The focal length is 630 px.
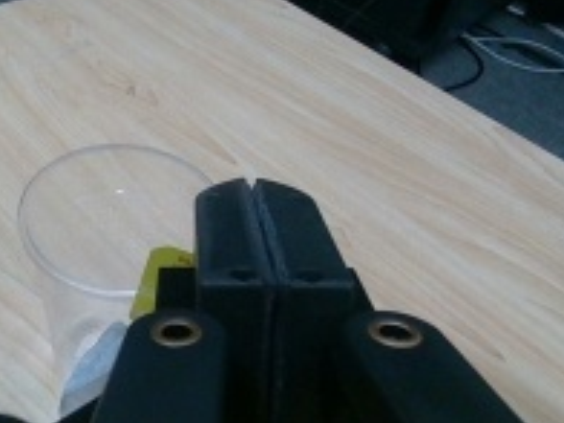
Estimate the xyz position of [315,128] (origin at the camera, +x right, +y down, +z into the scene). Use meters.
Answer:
(0.020, -0.056, 0.425)

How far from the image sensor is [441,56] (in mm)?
1824

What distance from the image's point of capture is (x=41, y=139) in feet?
1.165

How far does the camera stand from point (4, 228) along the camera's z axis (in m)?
0.302

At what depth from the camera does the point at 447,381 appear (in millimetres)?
67

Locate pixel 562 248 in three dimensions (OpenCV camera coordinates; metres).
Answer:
(0.162, 0.022, 0.396)

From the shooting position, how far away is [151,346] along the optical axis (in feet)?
0.226

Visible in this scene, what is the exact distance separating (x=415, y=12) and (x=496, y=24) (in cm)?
63.2

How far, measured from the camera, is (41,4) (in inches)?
18.18

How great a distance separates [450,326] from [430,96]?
0.215 meters

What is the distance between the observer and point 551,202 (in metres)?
0.426

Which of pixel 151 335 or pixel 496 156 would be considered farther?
pixel 496 156

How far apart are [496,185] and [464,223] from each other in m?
0.050

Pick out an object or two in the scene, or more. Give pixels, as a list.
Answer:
- clear plastic cup (110, 240)

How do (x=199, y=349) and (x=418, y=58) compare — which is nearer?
(x=199, y=349)

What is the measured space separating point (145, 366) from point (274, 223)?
38 mm

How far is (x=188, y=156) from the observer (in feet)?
1.232

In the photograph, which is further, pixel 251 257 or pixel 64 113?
pixel 64 113
